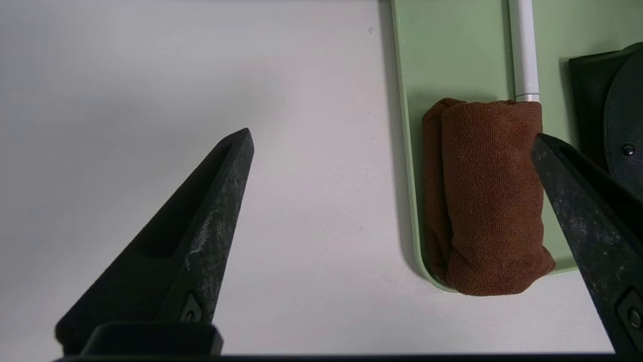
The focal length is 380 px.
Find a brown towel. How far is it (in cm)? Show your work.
Position in the image: (490, 258)
Opposite edges: (476, 102), (493, 294)
Span in the image = sqrt((493 - 476)**2 + (294 - 102)**2) = 193 px
True span ~ 12.4 cm
Depth = focal length * true span / span in the image = 380 * 12.4 / 193 = 24.4 cm
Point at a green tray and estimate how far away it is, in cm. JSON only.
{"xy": [611, 2], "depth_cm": 34.4}
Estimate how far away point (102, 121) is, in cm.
23.4
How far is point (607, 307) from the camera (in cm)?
8.5
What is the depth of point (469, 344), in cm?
28.7
